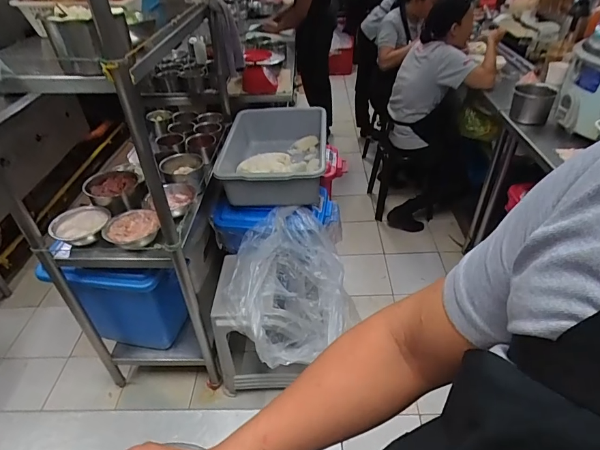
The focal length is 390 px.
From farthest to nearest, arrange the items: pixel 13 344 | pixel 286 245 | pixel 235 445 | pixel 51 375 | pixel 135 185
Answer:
1. pixel 13 344
2. pixel 51 375
3. pixel 286 245
4. pixel 135 185
5. pixel 235 445

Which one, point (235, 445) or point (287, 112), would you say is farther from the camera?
point (287, 112)

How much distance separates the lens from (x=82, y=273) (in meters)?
1.280

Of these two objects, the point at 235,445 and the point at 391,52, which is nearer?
the point at 235,445

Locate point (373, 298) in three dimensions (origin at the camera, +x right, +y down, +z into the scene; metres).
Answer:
(0.361, 0.357, 1.897)

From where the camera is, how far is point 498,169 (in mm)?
1598

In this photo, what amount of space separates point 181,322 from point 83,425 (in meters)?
0.829

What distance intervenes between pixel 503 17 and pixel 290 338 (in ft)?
6.337

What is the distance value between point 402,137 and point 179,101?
1146 millimetres

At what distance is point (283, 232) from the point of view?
1510 mm

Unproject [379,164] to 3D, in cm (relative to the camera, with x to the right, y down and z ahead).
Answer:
(49.1, -37.2, 241.3)

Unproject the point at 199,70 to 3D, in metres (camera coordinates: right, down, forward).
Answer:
(-0.498, -0.766, 1.970)

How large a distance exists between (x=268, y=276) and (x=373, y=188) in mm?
1341

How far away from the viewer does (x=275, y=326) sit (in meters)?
1.369

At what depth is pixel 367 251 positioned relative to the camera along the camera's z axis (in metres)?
2.182

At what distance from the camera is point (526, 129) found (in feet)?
4.717

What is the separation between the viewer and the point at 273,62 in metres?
2.017

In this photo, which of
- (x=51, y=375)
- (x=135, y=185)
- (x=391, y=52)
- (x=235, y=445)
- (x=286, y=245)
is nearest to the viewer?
(x=235, y=445)

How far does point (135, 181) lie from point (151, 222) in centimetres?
21.7

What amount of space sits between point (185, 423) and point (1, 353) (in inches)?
71.89

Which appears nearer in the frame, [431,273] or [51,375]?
[51,375]

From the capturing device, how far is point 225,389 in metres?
1.633

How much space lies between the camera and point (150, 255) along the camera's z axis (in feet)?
3.942
